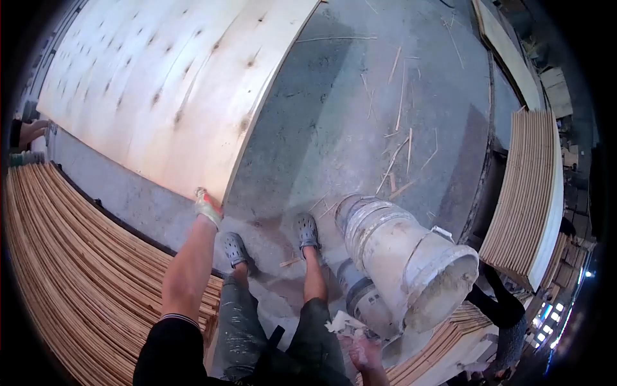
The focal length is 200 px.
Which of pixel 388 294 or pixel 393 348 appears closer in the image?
pixel 388 294

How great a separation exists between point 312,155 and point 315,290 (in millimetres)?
685

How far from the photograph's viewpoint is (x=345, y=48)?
933 millimetres

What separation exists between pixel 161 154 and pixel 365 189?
1040 mm

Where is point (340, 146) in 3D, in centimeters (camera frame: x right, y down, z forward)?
(19.6, -25.7, 105.3)

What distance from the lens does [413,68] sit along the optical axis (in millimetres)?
1001

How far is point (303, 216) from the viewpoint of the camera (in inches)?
41.39

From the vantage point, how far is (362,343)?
12.72 inches

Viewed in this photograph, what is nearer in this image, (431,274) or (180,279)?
(180,279)

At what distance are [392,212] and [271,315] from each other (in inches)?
42.92

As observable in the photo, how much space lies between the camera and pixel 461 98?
1.098 m

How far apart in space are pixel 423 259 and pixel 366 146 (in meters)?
0.798

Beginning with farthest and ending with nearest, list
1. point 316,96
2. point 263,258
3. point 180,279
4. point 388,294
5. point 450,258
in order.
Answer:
1. point 263,258
2. point 316,96
3. point 388,294
4. point 450,258
5. point 180,279

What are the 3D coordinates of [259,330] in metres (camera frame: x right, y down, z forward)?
(-0.149, 0.452, 0.524)

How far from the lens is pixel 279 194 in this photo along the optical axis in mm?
1068

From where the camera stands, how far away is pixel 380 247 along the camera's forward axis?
1.948ft

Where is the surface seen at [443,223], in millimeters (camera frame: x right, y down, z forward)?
(1085, 234, 1242)

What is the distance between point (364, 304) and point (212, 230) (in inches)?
29.62

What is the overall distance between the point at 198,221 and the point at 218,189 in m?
0.168

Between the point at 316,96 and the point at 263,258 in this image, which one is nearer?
the point at 316,96

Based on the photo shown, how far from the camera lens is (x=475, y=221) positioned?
1.214 metres

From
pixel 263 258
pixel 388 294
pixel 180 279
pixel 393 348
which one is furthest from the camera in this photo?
pixel 263 258

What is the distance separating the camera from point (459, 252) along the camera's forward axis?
0.357 m
